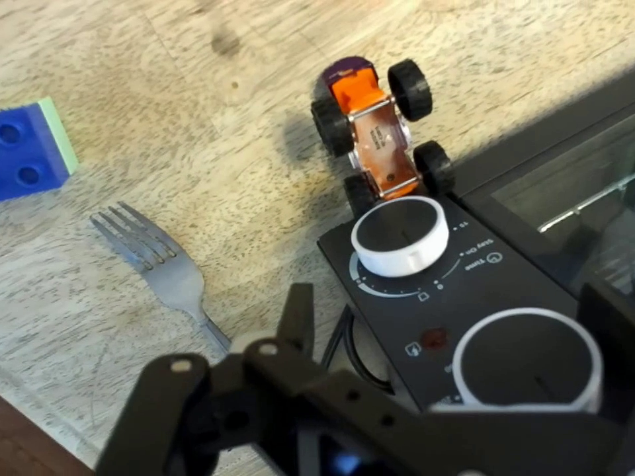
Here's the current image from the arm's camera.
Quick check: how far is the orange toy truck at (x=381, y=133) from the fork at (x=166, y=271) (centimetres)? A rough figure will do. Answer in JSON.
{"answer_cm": 13}
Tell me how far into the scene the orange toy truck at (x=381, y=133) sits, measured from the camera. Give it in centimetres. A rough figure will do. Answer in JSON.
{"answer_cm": 24}
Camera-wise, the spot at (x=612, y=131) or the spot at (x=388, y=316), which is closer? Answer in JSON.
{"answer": "spot at (x=388, y=316)"}
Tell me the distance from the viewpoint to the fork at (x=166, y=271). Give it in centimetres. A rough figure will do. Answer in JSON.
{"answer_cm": 27}
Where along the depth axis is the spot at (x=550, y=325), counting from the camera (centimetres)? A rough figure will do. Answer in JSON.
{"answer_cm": 15}
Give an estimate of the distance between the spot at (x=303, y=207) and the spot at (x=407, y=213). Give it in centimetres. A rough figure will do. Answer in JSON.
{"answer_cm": 8}
